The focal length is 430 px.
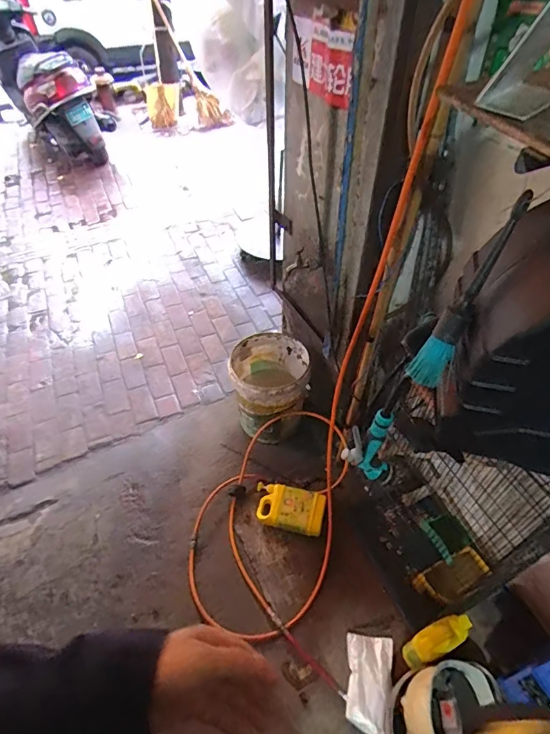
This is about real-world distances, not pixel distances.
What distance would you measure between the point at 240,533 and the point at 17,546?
764 millimetres

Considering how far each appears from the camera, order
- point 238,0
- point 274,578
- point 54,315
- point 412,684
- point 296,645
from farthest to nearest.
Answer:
point 54,315 > point 238,0 > point 274,578 > point 296,645 > point 412,684

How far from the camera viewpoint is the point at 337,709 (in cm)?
114.9

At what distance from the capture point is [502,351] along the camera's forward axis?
1.561 feet

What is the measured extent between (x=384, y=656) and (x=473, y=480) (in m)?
0.56

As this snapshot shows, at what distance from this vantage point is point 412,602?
1.32 meters

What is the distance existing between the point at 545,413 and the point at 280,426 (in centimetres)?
120.2

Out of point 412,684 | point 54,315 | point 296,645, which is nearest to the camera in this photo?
point 412,684

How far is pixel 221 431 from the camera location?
174.6 cm

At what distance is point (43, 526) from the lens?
1.51 metres

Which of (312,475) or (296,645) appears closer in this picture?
(296,645)

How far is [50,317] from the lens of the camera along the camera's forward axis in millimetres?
2291

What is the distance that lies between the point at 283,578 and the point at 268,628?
15.0 cm

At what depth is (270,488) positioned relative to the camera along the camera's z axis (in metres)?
1.56

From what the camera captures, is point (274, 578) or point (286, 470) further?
point (286, 470)

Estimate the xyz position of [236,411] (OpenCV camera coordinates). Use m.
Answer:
(-0.161, 0.185, 1.794)

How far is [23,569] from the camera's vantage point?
140.8cm

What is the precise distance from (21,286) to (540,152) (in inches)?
101.96

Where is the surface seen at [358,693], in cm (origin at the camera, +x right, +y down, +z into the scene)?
(22.6, 88.1, 116.8)

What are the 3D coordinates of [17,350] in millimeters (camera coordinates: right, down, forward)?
(-1256, -80, 2109)

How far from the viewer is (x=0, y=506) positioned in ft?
5.21

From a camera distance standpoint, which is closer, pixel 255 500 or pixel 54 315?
pixel 255 500

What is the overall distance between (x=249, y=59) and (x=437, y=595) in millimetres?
2048
